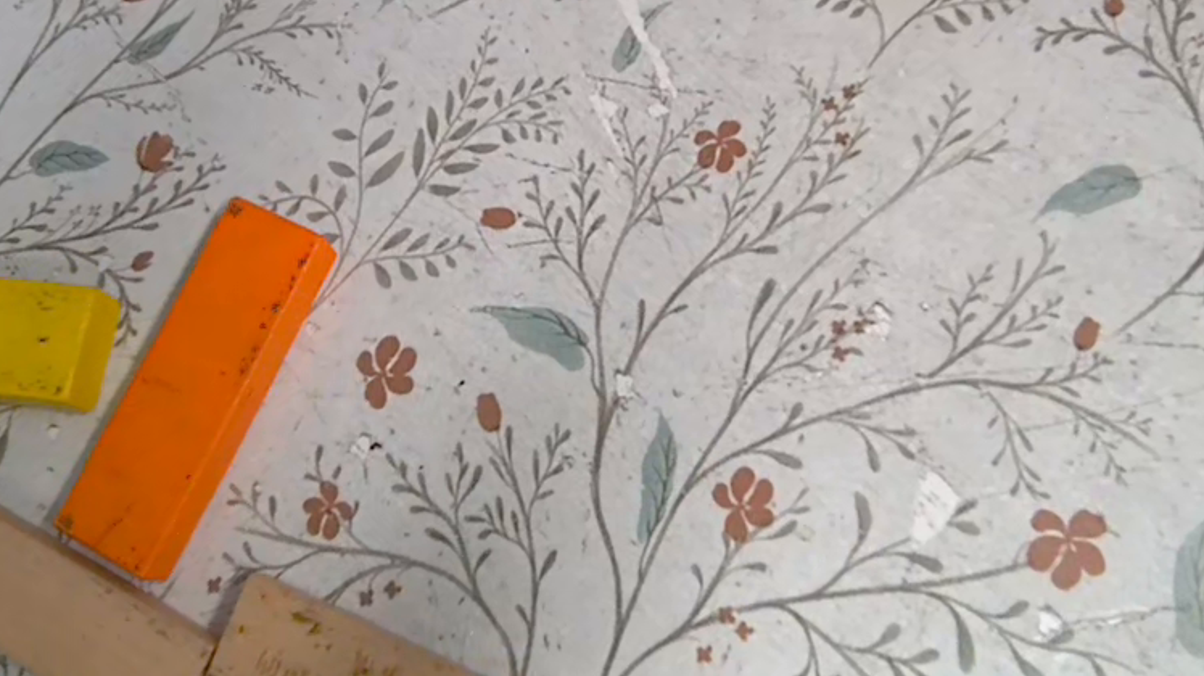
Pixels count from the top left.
Prompt: To get the orange block near (221,345) centred in the shot as soon as possible, should the camera turn left or right?
Response: left

Prompt: If the image were rotated by four quarter turns, would the orange block near (221,345) sit on the right or left?
Response: left

